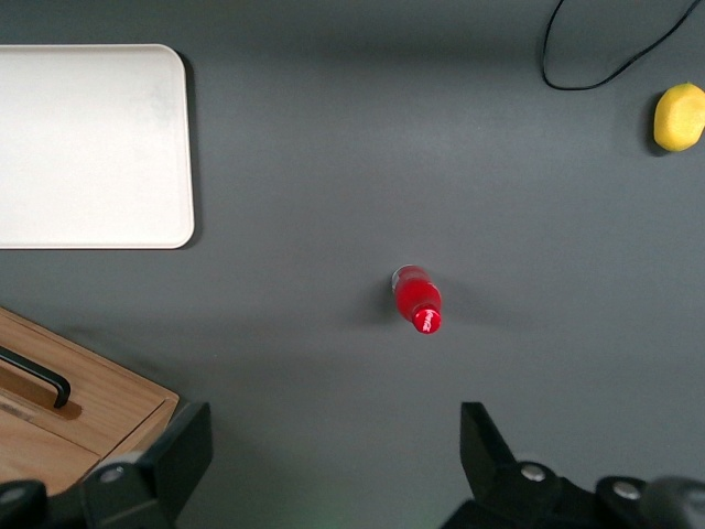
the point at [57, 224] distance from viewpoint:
60 cm
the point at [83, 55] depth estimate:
57 cm
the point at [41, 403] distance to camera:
51 cm
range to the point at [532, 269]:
61 cm
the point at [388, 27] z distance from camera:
56 cm
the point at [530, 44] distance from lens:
56 cm
